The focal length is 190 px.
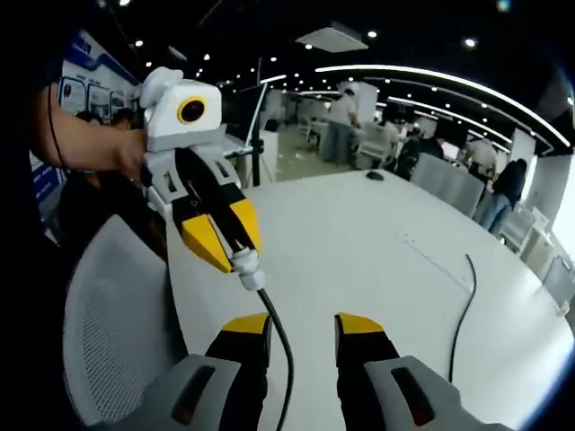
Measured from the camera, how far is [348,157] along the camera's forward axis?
349.2 centimetres

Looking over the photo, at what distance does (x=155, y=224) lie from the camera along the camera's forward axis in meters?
0.729

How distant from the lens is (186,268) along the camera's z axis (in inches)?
13.33

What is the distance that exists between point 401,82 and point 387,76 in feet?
1.322

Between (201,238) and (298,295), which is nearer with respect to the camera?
(201,238)

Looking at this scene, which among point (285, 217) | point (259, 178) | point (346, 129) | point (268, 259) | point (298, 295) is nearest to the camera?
point (298, 295)

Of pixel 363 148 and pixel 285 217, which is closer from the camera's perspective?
pixel 285 217

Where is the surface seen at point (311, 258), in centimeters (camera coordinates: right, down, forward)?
(3.2, 7.4, 40.4)

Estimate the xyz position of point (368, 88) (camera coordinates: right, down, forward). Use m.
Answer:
(2.048, -3.831, 4.098)

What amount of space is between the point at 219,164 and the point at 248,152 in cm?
48.7

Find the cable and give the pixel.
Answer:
(290, 358)

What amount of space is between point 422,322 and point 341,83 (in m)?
5.840

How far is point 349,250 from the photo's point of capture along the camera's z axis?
436 millimetres

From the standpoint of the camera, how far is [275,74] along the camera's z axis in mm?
4299

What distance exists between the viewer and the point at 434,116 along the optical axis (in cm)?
371.0

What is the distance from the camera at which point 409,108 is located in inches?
98.48

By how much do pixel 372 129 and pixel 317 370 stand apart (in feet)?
10.367

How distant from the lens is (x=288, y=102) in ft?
16.289
